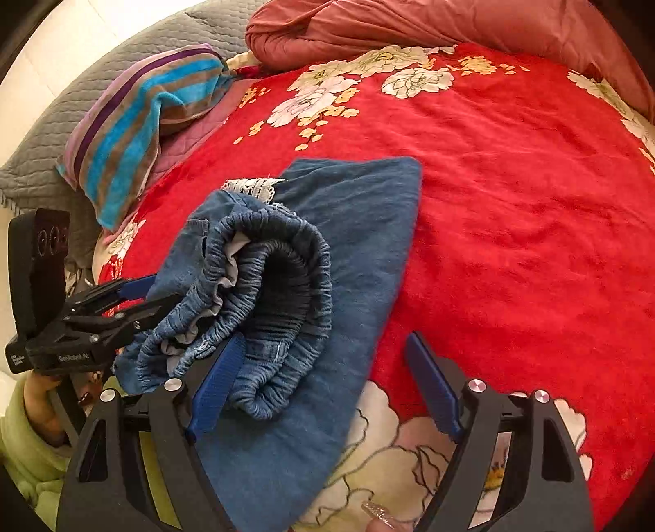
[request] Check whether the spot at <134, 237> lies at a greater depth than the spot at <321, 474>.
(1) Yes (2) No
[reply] (1)
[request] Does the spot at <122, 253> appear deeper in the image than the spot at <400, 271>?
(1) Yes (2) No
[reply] (1)
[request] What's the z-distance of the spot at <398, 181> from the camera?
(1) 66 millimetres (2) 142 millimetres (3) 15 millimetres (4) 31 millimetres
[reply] (2)
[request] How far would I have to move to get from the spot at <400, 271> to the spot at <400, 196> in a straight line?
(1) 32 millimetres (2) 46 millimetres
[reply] (2)
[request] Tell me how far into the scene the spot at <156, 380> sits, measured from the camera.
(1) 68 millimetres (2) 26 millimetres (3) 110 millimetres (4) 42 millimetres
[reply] (3)
